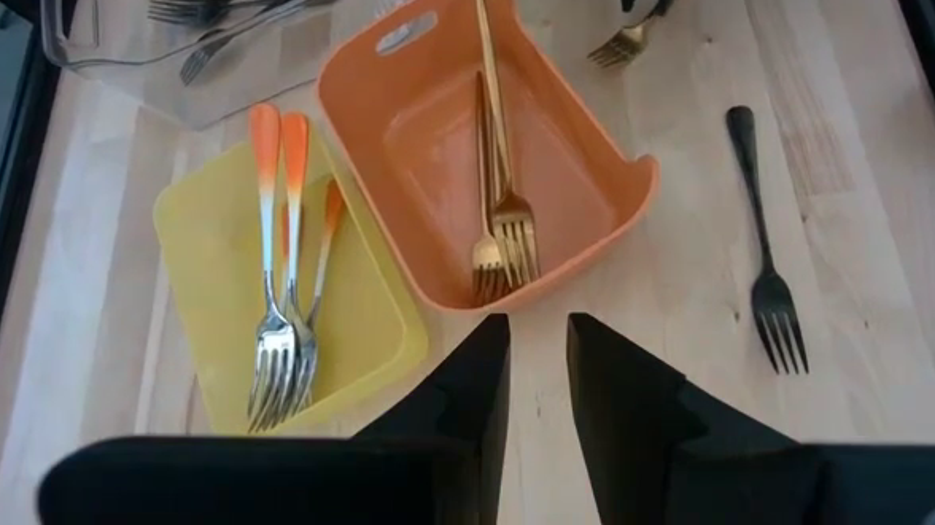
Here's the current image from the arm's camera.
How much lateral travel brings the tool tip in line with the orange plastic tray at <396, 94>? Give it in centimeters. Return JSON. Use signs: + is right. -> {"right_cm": -7.9}
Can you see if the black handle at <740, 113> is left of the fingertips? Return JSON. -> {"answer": false}
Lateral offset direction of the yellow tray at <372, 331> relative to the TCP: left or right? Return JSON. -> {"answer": "left"}
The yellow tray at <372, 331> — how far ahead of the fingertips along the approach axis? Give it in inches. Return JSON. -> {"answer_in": 8.5}
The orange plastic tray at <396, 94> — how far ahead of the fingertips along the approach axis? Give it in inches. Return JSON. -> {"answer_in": 11.9}
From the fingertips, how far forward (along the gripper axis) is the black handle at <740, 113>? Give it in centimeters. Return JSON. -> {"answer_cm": 26.0}
